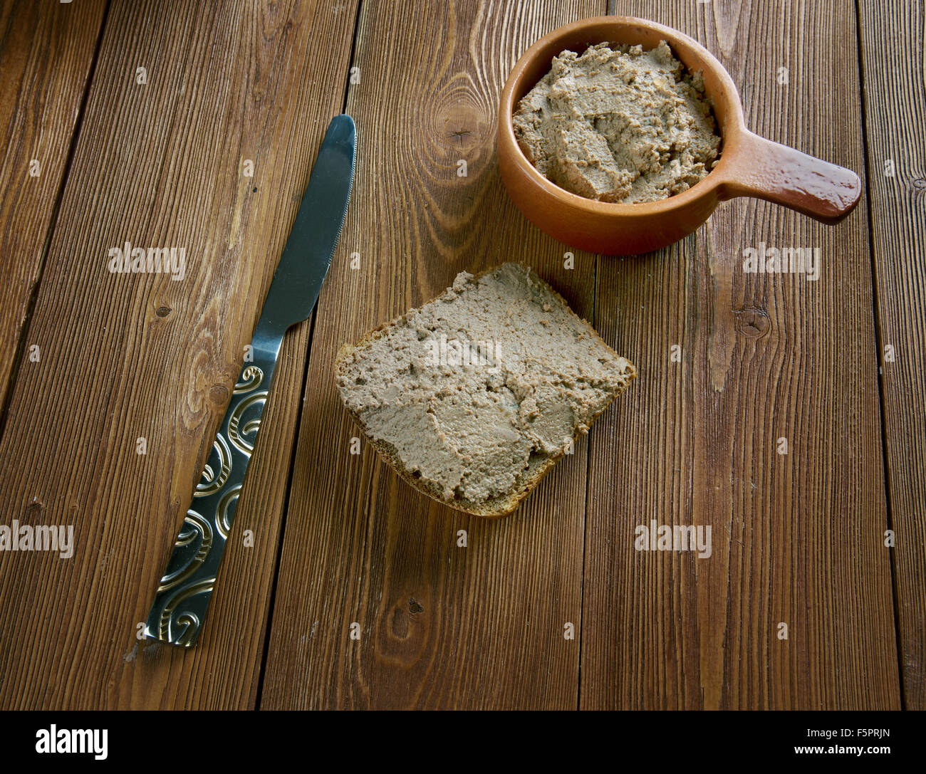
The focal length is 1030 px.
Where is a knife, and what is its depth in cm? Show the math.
Pixel: (252, 392)
Endpoints: (167, 641), (352, 119)
Apparent size = sqrt((352 - 167)^2 + (641 - 119)^2) = 554 px
Real size ≈ 22.7 cm
Depth = focal length * real size / apparent size = 1030 * 22.7 / 554 = 42.2 cm
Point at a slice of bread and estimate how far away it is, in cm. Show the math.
Pixel: (481, 388)
Endpoints: (357, 421), (612, 352)
Apparent size = sqrt((612 - 357)^2 + (421 - 352)^2) = 264 px
Real size ≈ 10.4 cm
Depth = focal length * real size / apparent size = 1030 * 10.4 / 264 = 40.6 cm
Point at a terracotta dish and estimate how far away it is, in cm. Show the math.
Pixel: (690, 205)
Endpoints: (498, 124), (860, 194)
Apparent size = sqrt((860 - 498)^2 + (194 - 124)^2) = 369 px
Real size ≈ 14.2 cm
Depth = focal length * real size / apparent size = 1030 * 14.2 / 369 = 39.6 cm
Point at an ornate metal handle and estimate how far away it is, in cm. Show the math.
Pixel: (212, 509)
Endpoints: (167, 640), (271, 340)
Apparent size = sqrt((271 - 167)^2 + (640 - 340)^2) = 318 px
Real size ≈ 12.6 cm
Depth = focal length * real size / apparent size = 1030 * 12.6 / 318 = 40.8 cm
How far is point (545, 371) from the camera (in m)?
0.403
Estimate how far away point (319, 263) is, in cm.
43.3
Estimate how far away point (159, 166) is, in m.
0.453
